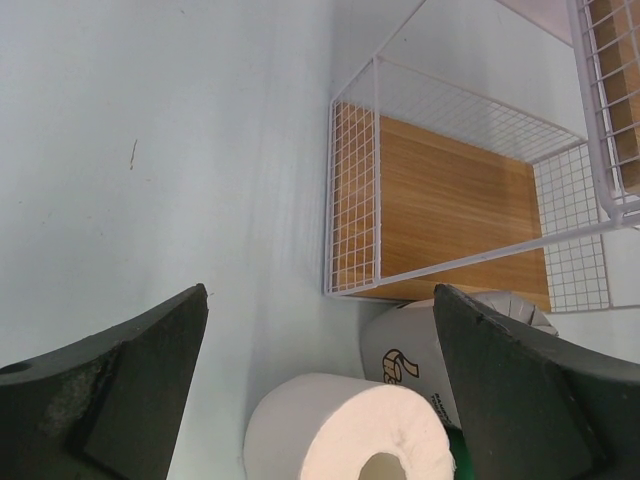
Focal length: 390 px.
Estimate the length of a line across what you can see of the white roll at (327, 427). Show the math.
Real span: about 13.6 cm
Edges: (248, 427), (442, 427)
Span in the image = 442 - 248 = 194 px
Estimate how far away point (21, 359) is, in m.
0.246
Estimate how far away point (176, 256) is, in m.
0.301
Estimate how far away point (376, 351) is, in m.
0.330
